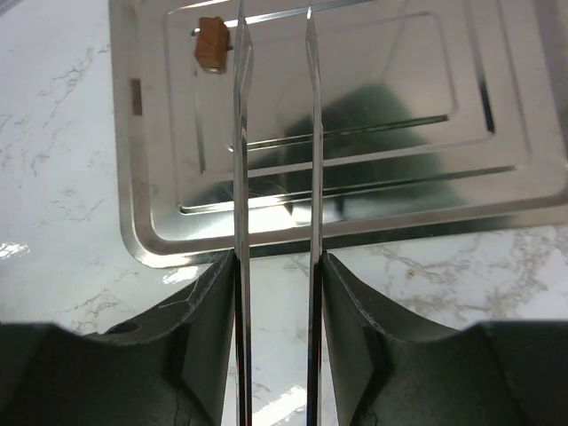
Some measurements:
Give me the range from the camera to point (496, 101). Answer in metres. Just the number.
0.253
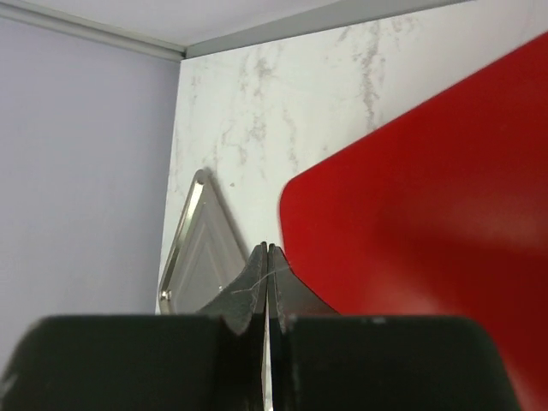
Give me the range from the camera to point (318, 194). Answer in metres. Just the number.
0.194
